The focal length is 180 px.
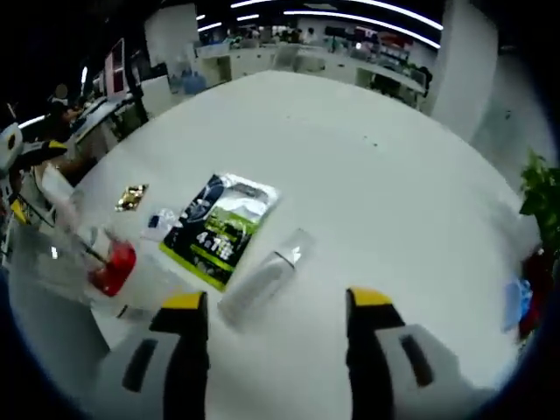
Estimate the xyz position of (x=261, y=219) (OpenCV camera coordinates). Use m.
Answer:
(-0.022, 0.013, 0.237)

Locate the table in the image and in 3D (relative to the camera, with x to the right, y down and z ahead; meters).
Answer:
(367, 166), at (0.164, -0.078, 0.304)

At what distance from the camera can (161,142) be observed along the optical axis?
0.39 metres

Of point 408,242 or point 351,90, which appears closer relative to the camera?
point 408,242

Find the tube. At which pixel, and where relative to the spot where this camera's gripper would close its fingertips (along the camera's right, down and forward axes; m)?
[267,276], offset (-0.021, 0.010, 0.041)

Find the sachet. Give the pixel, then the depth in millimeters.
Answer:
[223,226], 230 millimeters

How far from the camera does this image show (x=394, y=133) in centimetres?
39.7

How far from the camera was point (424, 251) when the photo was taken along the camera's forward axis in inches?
7.80

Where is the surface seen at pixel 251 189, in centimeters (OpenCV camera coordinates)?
(-3.9, -2.9, 27.0)

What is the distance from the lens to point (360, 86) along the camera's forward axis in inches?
72.60

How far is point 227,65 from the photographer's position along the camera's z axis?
271.0 cm

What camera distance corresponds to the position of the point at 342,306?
0.17 metres

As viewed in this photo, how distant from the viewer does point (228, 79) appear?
3020mm

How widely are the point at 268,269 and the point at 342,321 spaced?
0.323 feet

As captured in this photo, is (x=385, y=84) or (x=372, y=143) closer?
(x=372, y=143)

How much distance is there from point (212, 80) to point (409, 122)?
12.148 ft

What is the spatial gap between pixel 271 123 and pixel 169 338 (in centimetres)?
43.1

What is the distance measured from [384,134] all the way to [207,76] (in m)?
3.68

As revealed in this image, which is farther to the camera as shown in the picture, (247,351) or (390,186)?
(390,186)

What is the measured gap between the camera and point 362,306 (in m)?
0.08
